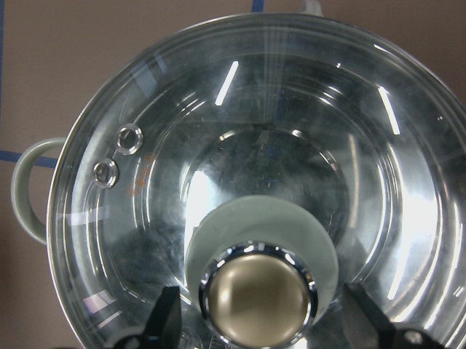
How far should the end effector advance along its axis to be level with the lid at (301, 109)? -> 3.5in
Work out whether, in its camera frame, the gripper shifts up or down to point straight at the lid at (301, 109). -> up
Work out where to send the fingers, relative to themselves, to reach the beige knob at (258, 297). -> left: 0.1in, up: 0.7in, back: 1.5in
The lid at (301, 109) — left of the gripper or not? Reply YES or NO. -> NO
